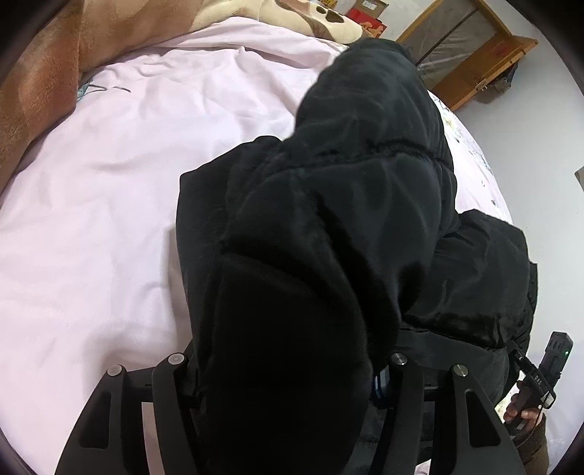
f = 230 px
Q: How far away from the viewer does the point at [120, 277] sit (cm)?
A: I'd say 18.1 cm.
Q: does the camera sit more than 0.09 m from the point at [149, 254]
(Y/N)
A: Y.
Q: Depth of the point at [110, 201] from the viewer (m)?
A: Looks like 0.195 m.
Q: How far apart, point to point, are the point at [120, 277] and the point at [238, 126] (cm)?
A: About 26.5 cm.
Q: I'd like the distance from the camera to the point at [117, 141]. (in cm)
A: The depth is 21.9 cm.
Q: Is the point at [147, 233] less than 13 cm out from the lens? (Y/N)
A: N.
